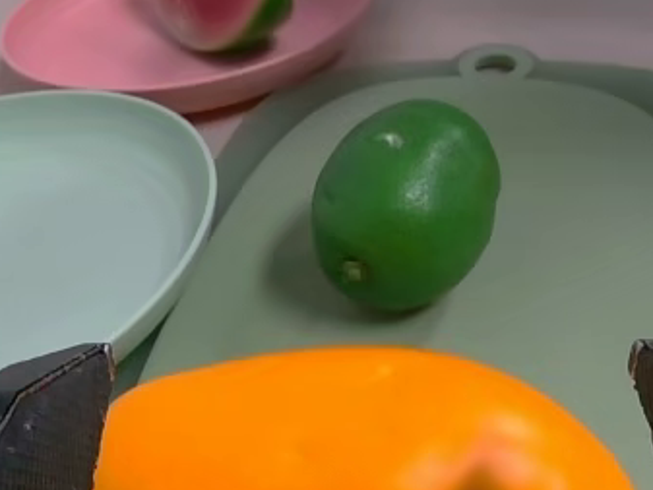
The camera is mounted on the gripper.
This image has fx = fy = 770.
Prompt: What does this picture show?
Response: A close view shows a green fruit that looks like a lime on a grey-green mat, with a bright orange object in front, a pale plate to the left, a pink plate behind, and dark gripper tips at the edges.

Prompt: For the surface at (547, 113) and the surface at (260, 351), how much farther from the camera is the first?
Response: 3in

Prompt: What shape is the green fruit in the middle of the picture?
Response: It is a rounded oval, a bit like an egg.

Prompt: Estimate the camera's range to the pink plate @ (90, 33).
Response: 15in

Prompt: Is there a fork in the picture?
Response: No, there isn't.

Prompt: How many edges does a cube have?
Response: Twelve edges

